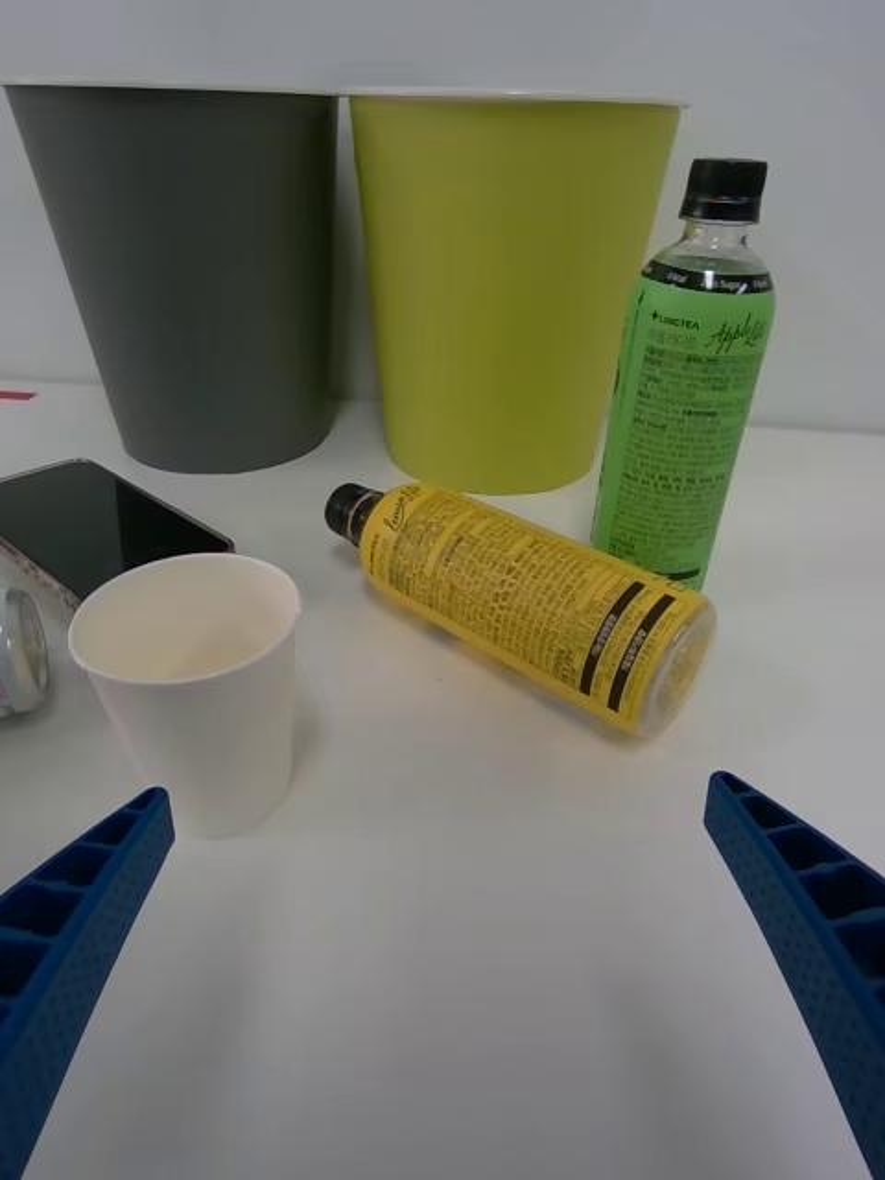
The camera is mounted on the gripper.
Q1. If you ran np.flipud on the photo, which side would the green-labelled plastic bottle at (696, 334) appear on, left or right?
A1. right

Q2. Would a gripper entering from the right border of the photo reach the green-labelled plastic bottle at (696, 334) sooner than one entering from the left border?
A2. yes

Q3. If the goal is to get the gray bin at (198, 268) nearer the photo's vertical midline, should I tap its left or right side?
A3. left

